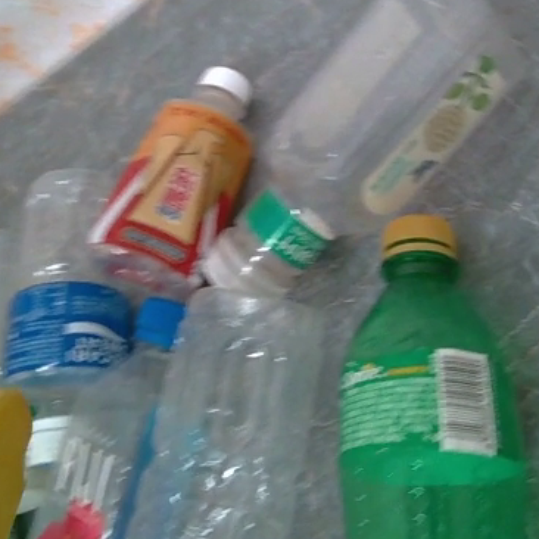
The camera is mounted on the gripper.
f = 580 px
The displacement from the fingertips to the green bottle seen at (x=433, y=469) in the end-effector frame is 35 millimeters to the right, 69 millimeters down and 46 millimeters forward.
